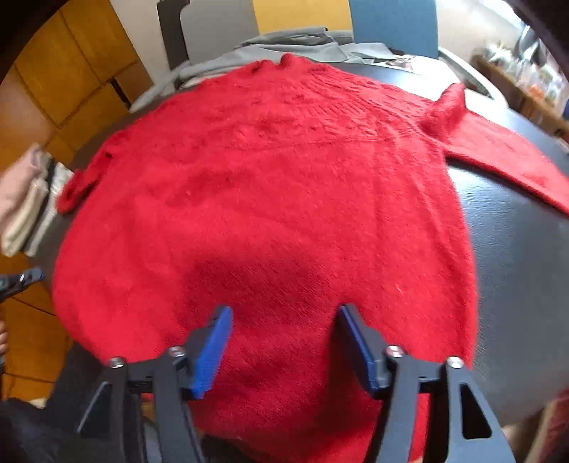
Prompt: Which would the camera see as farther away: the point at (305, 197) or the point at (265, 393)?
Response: I'd go with the point at (305, 197).

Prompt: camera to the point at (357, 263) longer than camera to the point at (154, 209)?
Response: no

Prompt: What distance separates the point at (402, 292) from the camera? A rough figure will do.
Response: 12 cm or so.

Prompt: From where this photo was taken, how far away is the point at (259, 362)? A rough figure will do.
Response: Maybe 12 cm.

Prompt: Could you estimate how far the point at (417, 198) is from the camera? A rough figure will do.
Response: Its depth is about 14 cm.

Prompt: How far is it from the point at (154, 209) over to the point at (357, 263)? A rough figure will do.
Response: 19 cm

